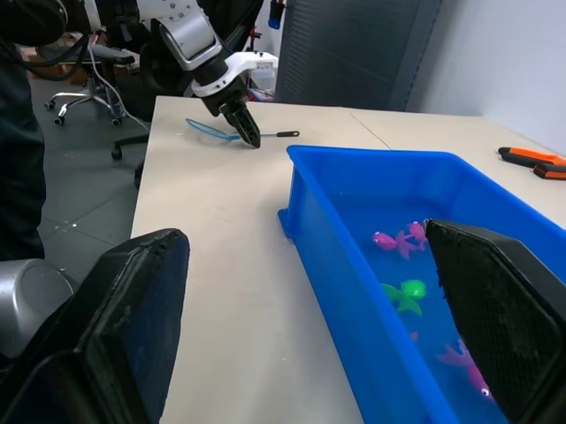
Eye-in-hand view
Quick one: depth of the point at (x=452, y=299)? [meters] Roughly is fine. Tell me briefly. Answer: The camera is separated from the point at (x=452, y=299) by 0.09 meters.
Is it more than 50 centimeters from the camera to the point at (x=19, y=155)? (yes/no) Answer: Yes
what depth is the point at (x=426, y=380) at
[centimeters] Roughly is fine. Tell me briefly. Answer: From the lens, the point at (x=426, y=380) is about 14 centimeters away.
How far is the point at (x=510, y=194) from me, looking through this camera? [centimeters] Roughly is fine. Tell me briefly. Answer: Measured from the camera, the point at (x=510, y=194) is 31 centimeters away.
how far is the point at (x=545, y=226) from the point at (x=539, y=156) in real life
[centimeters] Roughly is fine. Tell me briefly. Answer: The distance separating the point at (x=539, y=156) and the point at (x=545, y=226) is roughly 41 centimeters.
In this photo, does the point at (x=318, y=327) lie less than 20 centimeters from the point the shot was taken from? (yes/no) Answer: No
